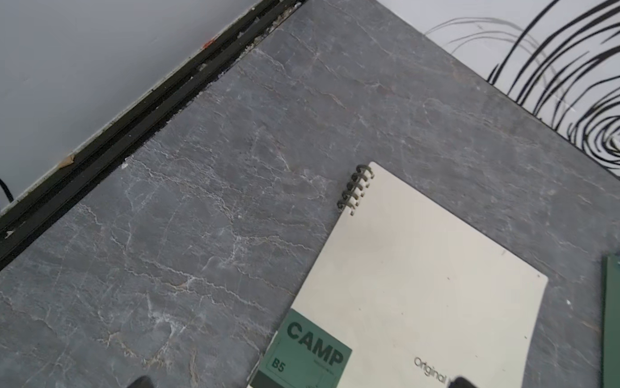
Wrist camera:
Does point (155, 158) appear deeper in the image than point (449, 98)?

no

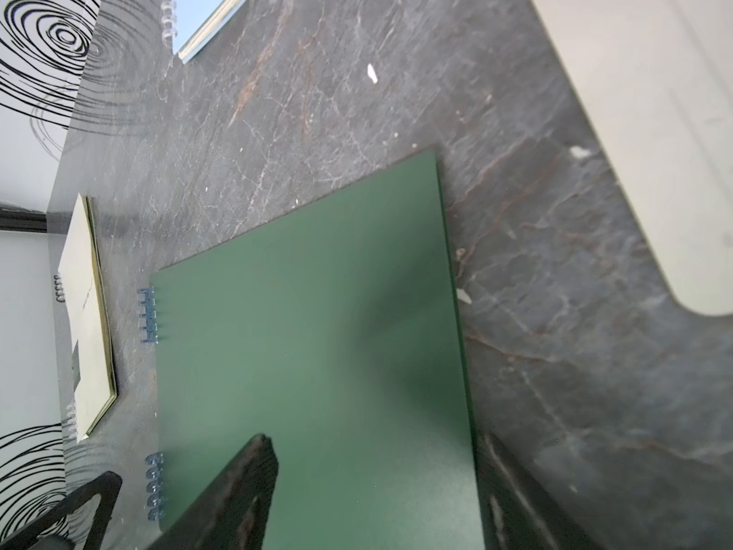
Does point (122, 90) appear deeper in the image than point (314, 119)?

yes

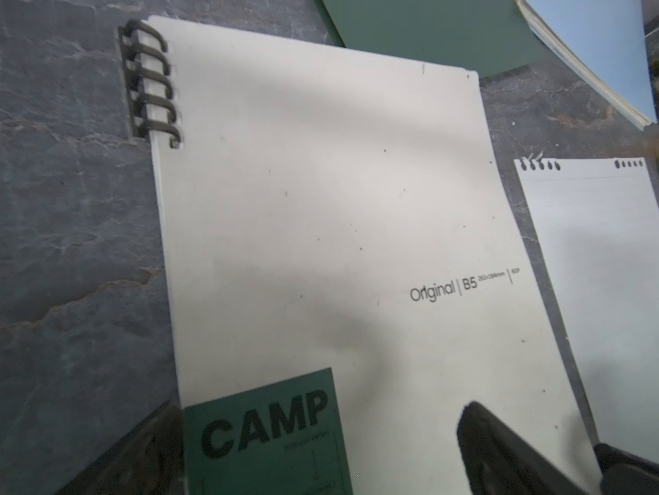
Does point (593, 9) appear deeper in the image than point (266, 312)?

yes

